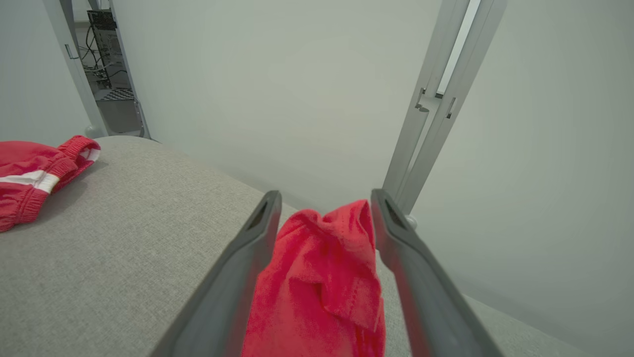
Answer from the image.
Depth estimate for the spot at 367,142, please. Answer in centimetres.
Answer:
about 50.6 centimetres
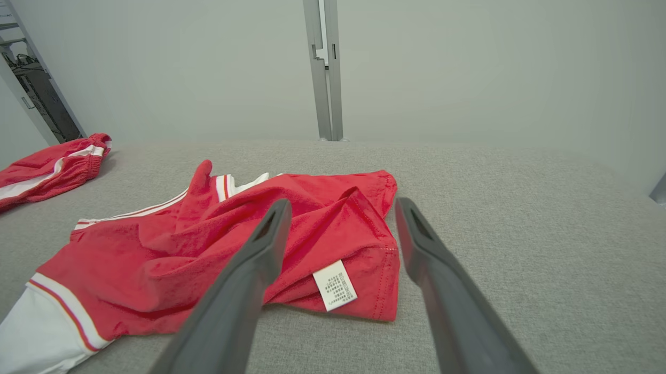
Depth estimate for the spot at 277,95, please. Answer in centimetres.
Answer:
about 78.1 centimetres
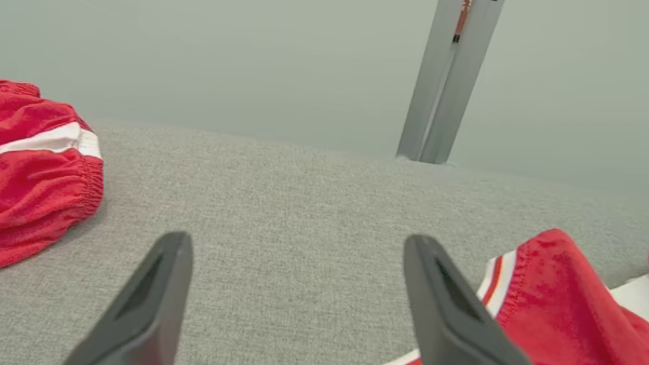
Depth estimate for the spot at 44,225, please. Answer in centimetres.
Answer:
about 26.1 centimetres
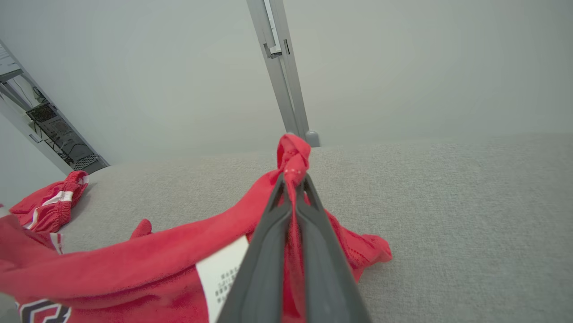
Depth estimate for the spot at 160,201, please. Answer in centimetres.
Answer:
about 36.4 centimetres
